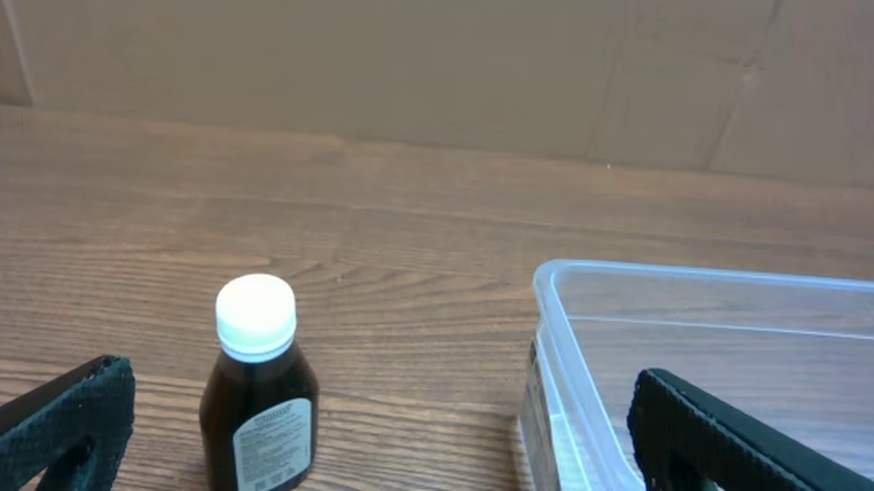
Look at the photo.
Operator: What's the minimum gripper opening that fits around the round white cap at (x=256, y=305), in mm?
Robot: The width of the round white cap at (x=256, y=305) is 28 millimetres.
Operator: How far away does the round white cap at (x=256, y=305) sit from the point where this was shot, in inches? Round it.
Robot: The camera sees the round white cap at (x=256, y=305) at a depth of 8 inches.
